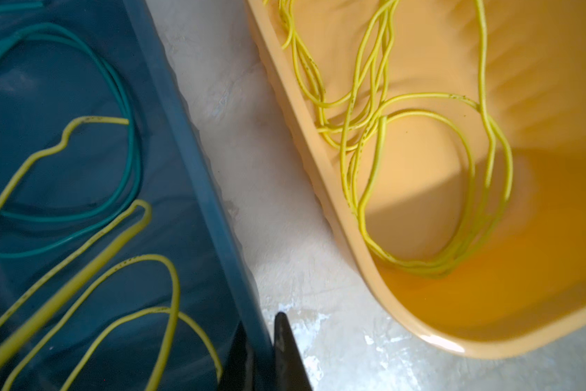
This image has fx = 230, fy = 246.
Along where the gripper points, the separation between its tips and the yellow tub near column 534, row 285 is 12 millimeters.
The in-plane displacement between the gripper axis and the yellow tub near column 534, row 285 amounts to 119 millimeters right and 7 millimeters up.
